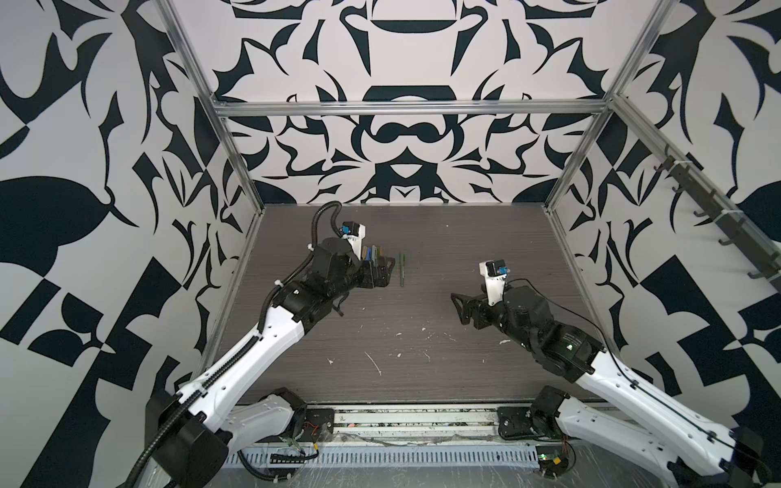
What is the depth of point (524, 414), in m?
0.761
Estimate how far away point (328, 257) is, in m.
0.540
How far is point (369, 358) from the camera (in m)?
0.860
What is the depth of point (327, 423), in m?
0.745
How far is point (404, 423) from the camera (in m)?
0.761
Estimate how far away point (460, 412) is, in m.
0.781
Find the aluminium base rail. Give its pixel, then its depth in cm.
(429, 428), 75.1 cm
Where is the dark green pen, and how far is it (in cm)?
(417, 261), 107.4 cm
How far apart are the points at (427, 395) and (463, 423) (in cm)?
10.7
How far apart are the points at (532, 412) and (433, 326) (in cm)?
32.8
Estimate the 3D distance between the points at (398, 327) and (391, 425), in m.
0.254
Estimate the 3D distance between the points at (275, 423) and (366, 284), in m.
0.320
